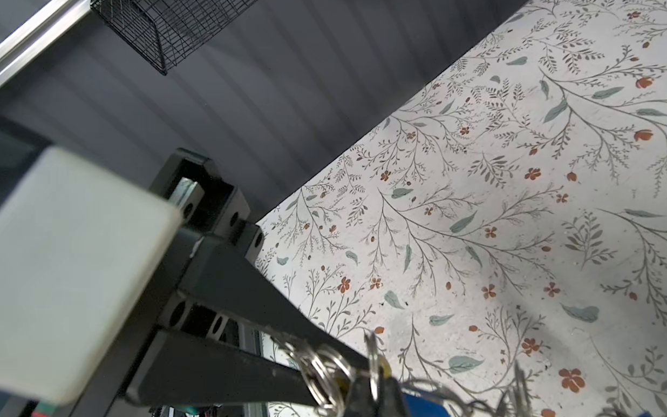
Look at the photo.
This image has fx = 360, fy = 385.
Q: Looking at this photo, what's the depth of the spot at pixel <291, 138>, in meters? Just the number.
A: 0.671
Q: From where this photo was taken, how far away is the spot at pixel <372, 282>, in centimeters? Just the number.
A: 42.8
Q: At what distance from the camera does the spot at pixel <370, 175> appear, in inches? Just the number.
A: 21.6
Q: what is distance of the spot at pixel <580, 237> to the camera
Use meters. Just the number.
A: 0.305
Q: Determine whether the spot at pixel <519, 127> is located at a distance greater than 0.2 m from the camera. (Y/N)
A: Y
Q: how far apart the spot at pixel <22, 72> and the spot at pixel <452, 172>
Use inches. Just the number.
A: 23.1
